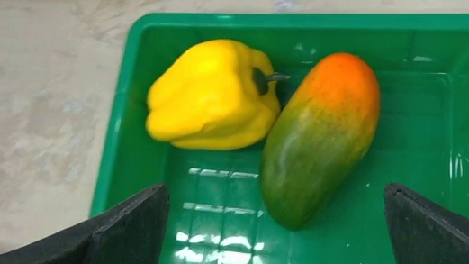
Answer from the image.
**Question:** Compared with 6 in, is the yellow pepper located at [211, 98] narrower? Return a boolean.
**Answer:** True

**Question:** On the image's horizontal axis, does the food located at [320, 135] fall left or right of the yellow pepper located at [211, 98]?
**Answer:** Right.

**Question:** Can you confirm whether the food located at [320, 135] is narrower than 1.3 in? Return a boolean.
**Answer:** False

